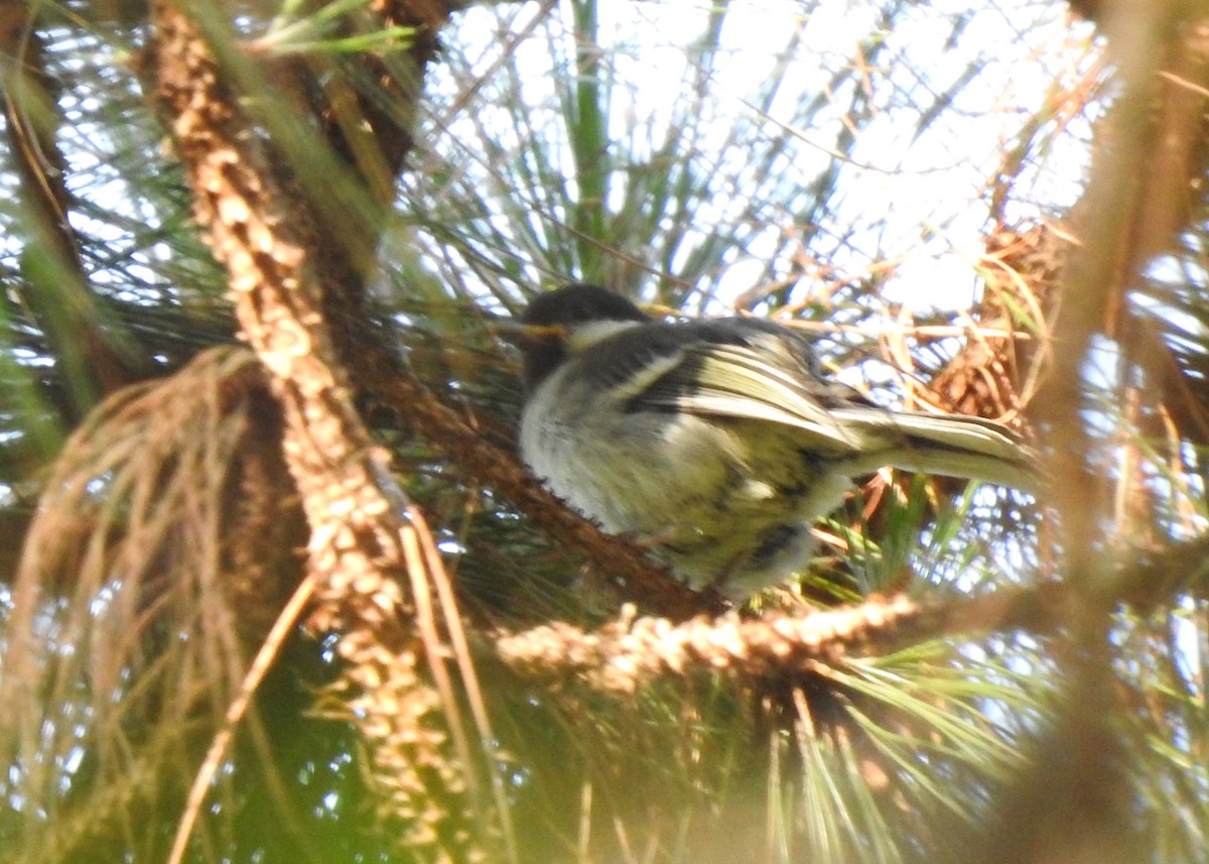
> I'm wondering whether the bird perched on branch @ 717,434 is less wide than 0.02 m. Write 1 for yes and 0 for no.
0
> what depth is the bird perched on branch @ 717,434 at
48 cm from the camera.
